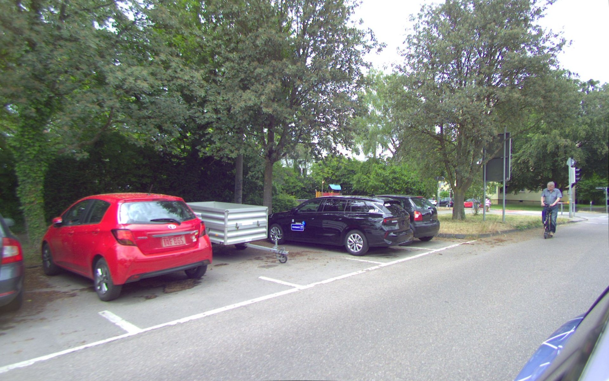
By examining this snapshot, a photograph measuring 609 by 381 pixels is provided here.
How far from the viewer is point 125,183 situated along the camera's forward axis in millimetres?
15097

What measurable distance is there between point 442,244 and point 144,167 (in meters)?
11.8

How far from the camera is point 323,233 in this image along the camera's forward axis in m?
8.39

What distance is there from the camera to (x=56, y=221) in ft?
18.5

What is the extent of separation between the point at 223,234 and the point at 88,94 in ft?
12.0

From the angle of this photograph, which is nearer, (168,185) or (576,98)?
(576,98)

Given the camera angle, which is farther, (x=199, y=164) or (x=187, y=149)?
(x=187, y=149)

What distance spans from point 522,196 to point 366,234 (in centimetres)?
6155

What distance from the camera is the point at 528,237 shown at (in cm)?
1058

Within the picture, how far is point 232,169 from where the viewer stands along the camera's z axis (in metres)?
16.4

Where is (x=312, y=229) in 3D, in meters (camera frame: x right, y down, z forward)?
(0.33, 1.10, 8.49)

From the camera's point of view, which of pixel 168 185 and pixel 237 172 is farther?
pixel 237 172

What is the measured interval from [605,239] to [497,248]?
456 cm

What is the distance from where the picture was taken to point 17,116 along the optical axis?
7.05 m

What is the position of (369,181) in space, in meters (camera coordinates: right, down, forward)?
(5.34, -0.43, 24.33)

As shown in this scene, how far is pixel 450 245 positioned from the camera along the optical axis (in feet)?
29.5

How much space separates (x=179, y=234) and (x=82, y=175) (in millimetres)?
9455

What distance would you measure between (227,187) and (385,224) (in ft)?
34.5

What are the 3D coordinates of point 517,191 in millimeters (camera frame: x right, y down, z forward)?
(35345, 739, 51270)

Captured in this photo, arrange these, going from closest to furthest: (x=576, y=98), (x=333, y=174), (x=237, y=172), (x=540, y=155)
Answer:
(x=576, y=98), (x=237, y=172), (x=333, y=174), (x=540, y=155)

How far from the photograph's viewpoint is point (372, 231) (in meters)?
7.51

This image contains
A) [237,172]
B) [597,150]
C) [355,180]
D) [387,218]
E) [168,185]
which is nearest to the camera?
[387,218]

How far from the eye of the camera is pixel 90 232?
4868 millimetres
